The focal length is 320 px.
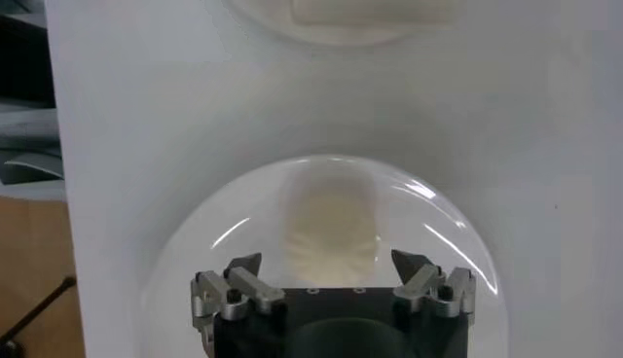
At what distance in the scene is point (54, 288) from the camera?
3.159ft

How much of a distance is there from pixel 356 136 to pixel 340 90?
0.04m

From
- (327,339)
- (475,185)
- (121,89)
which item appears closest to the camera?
(327,339)

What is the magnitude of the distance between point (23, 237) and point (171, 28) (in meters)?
1.05

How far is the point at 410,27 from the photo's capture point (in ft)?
0.94

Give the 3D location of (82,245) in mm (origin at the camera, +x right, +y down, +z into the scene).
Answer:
(-200, 52, 274)

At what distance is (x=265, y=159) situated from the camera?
282 millimetres

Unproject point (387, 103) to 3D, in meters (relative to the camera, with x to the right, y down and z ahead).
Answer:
(0.066, -0.073, 0.288)

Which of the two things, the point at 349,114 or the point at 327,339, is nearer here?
the point at 327,339

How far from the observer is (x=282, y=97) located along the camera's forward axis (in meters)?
0.28

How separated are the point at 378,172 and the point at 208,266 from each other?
0.16 m

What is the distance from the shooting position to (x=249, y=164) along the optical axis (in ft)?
0.92

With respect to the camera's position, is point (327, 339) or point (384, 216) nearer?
point (327, 339)

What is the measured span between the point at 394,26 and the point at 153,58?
213mm

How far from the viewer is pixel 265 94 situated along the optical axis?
28.0 centimetres

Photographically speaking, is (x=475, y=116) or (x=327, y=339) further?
(x=475, y=116)

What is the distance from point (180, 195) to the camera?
27.8 cm

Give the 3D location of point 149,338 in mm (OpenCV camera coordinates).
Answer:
(-135, 125, 260)

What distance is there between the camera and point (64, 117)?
0.27 meters

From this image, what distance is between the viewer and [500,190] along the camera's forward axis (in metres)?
0.30

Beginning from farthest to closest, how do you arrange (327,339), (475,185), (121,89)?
(475,185) → (121,89) → (327,339)

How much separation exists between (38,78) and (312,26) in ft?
2.25

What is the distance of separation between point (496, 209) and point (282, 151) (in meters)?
0.21
